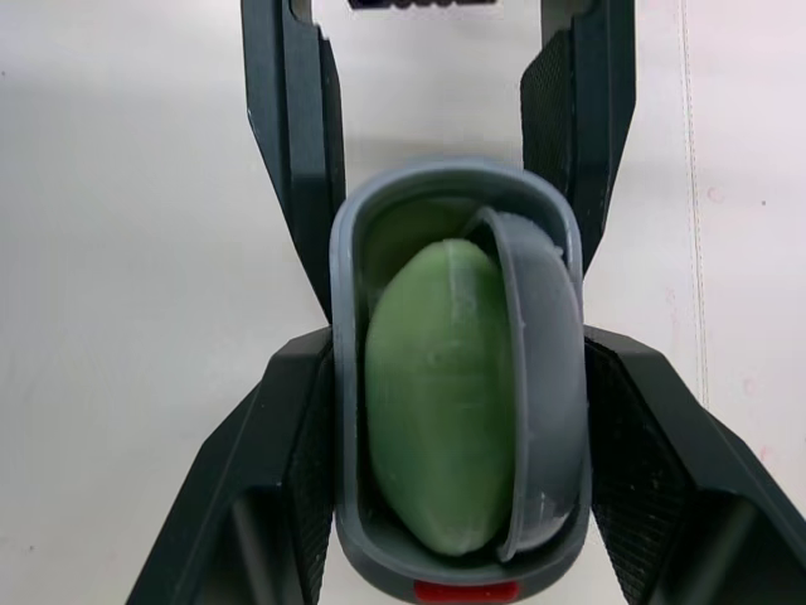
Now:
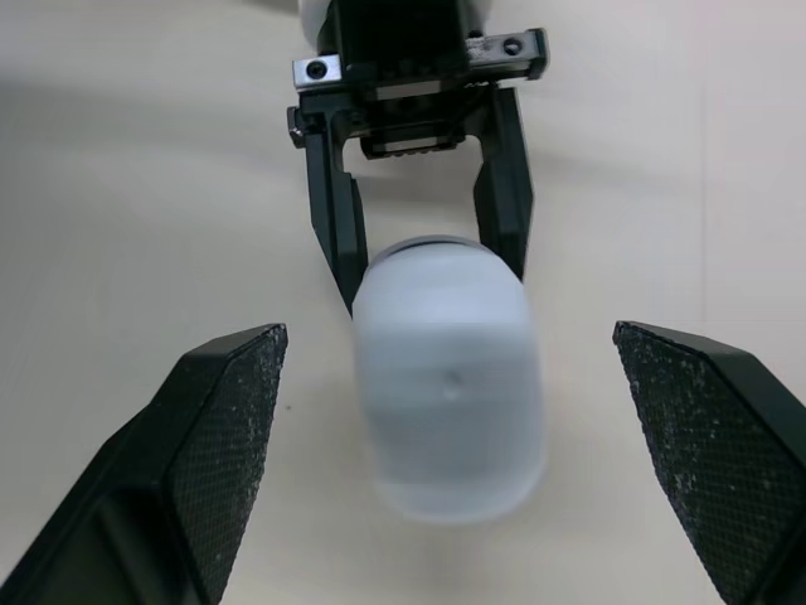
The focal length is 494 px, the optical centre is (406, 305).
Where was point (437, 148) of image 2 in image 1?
moved
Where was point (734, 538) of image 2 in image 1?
on the gripper
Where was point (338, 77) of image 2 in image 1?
moved
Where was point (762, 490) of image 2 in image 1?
on the gripper
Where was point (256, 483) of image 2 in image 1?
on the gripper
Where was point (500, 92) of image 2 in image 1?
moved
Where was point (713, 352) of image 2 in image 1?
on the gripper
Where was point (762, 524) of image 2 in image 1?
on the gripper
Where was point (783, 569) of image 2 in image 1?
on the gripper
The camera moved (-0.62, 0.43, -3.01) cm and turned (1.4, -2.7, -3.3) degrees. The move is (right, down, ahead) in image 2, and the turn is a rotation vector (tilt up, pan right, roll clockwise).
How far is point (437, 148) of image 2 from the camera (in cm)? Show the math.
Same point in image 1: it moved, so can't triangulate
Depth by eye ≈ 19.3 cm
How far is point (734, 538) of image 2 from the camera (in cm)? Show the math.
Same point in image 1: it moves with the camera, so can't triangulate
Depth by eye ≈ 6.7 cm
